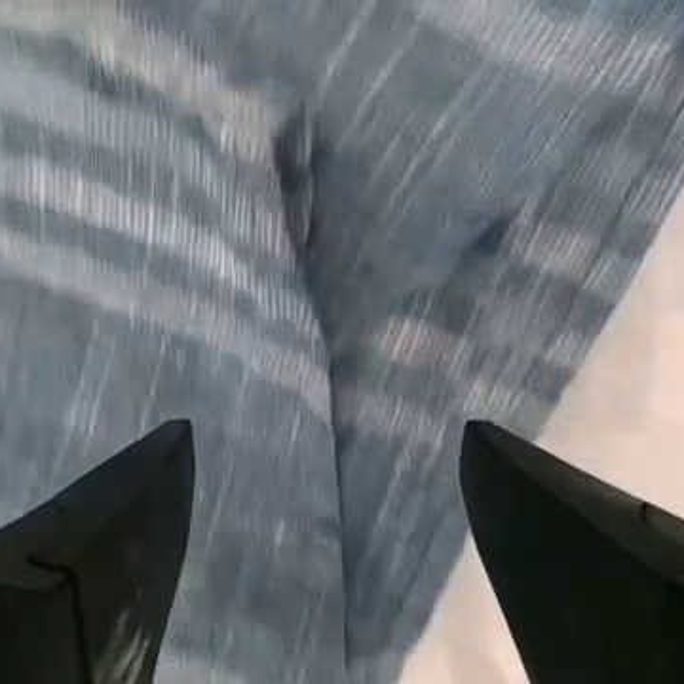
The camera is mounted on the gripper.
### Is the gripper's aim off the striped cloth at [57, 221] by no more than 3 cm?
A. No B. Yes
A

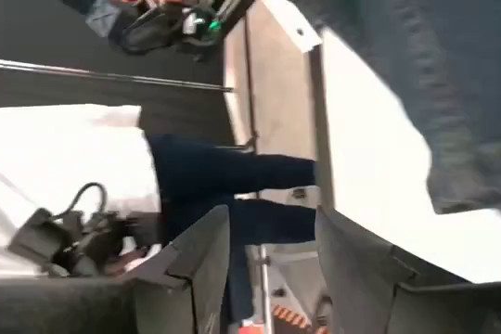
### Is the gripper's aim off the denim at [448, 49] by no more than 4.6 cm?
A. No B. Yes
A

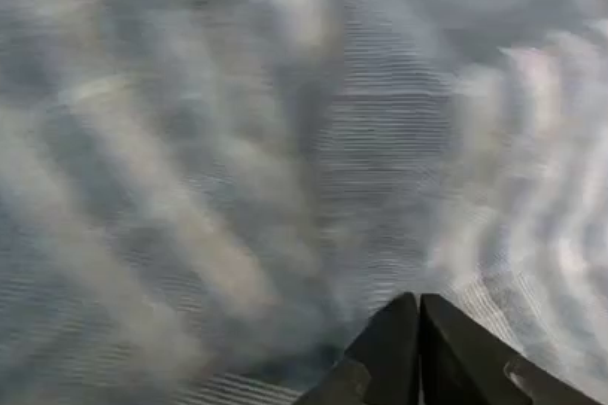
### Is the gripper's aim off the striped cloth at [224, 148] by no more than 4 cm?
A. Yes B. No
B

